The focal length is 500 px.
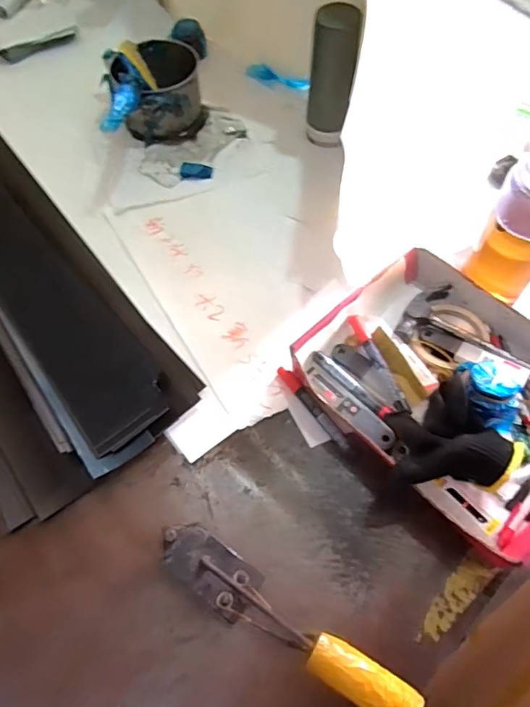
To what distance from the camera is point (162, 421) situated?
556 mm

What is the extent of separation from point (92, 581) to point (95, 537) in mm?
42

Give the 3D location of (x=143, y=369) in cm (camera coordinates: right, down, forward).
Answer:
(-14.2, 1.9, 58.4)

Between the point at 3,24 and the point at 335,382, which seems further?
the point at 3,24

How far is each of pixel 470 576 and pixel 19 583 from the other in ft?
1.483

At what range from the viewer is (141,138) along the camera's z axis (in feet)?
2.692

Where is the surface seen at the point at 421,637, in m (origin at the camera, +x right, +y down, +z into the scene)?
(0.148, 0.268, 0.470)

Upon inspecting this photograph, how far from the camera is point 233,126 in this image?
2.653 feet

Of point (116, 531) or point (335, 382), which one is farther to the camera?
point (335, 382)

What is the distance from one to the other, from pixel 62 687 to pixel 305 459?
1.025ft

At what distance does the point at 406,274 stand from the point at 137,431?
0.386 meters

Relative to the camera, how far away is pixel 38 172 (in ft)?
2.511

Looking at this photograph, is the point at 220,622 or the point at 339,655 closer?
the point at 339,655

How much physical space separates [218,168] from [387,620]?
0.654 metres

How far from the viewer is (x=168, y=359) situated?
598 millimetres

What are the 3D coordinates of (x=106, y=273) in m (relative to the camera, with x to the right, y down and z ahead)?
(-0.213, -0.107, 0.666)

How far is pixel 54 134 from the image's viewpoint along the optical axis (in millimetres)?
818

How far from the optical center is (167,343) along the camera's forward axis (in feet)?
2.022

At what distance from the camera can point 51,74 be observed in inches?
36.26

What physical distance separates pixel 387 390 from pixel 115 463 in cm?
31.3

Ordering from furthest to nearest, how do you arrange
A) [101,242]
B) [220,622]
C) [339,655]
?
[101,242]
[220,622]
[339,655]

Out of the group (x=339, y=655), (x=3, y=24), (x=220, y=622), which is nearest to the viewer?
(x=339, y=655)

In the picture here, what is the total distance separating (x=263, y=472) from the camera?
549 millimetres
